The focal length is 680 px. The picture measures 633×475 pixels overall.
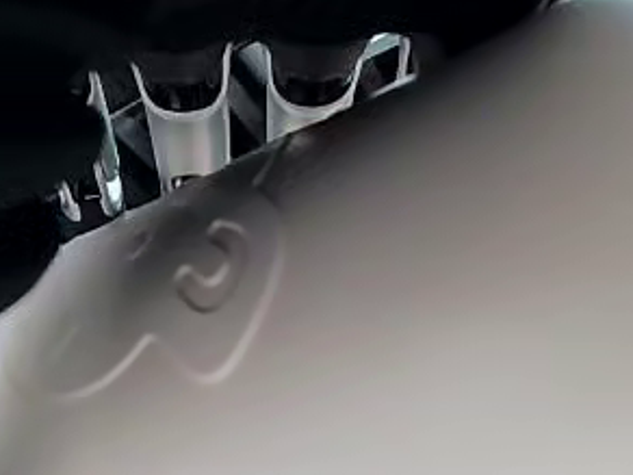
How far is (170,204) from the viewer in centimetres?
8.9

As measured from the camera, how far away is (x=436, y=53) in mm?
86

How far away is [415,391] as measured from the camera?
0.065 m

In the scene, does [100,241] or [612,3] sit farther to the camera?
[100,241]

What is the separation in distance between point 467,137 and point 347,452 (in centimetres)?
3.3

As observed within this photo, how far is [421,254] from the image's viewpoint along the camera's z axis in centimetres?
6.9

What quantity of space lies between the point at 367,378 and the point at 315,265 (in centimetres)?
1.4

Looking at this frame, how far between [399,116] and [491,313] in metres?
0.026

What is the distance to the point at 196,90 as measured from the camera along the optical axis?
0.136 m

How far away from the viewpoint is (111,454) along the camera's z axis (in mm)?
75

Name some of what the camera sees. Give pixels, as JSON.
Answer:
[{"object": "beige cup", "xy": [491, 424]}]

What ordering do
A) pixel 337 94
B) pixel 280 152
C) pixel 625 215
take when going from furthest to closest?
pixel 337 94 → pixel 280 152 → pixel 625 215

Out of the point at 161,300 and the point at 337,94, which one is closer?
the point at 161,300

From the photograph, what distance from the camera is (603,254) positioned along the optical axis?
2.49 inches

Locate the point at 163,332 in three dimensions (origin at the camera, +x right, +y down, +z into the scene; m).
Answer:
(-0.018, 0.011, 0.078)

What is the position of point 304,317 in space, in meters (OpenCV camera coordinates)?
(-0.001, 0.008, 0.071)

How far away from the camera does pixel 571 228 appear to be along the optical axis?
2.54 inches
